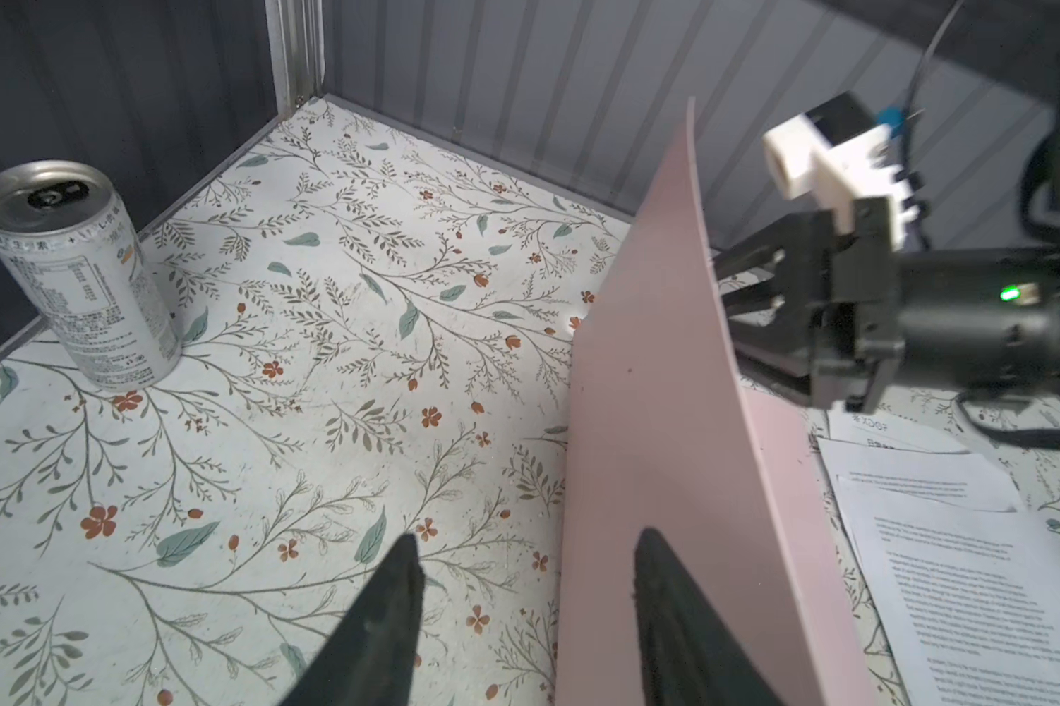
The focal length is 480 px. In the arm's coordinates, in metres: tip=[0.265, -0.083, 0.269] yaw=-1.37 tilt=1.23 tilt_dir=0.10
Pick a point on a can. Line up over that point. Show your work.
Can: at (57, 228)
Where the gripper would land: (403, 696)
Offset right in the picture ≈ -0.206 m
Offset up in the picture ≈ 0.155 m
Picture right, in the arm's axes = (cos(yaw), sin(yaw)) = (cos(-1.37), sin(-1.37)) = (0.199, -0.980)
Picture up, in the arm's axes = (-sin(yaw), cos(yaw)) = (0.980, 0.199)
Move = offset right · picture right + offset up · picture up = -0.206 · (0.199, -0.980) + 0.155 · (0.980, 0.199) = (0.111, 0.233) m
Target = tip + move = (0.265, -0.083) + (0.111, 0.233) = (0.376, 0.150) m
Distance to move = √(0.111² + 0.233²) = 0.258 m
Already lined up (within 0.02 m)? 0.258 ≥ 0.02, so no
